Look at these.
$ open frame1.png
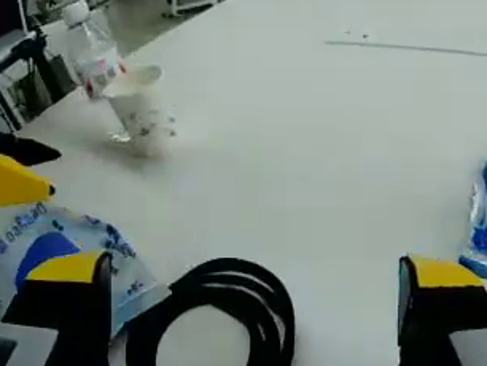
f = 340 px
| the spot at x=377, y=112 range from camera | 31.0 centimetres |
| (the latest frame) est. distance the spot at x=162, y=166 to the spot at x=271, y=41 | 31.2 centimetres |
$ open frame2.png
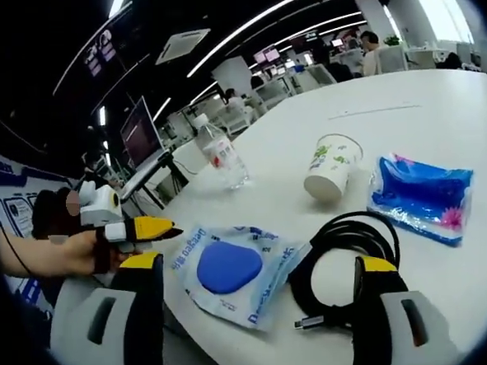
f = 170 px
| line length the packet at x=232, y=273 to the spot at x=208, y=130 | 26.9 centimetres |
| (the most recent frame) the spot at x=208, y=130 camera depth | 34.0 centimetres |
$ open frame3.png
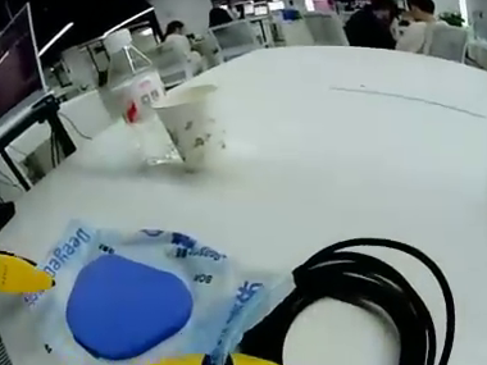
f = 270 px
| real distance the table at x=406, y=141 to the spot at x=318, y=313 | 23.6 centimetres |
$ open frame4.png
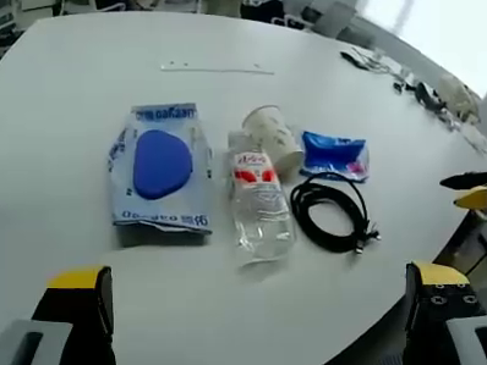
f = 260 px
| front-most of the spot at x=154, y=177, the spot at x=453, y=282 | The spot at x=453, y=282 |
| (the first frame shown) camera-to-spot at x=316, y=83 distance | 38.2 centimetres |
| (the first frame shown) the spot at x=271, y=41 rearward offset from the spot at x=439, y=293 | 44.8 centimetres |
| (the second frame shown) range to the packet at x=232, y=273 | 19.0 centimetres |
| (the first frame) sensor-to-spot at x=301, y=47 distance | 47.8 centimetres |
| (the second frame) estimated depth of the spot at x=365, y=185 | 19.6 centimetres |
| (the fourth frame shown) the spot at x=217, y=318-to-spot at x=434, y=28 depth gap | 140.0 centimetres |
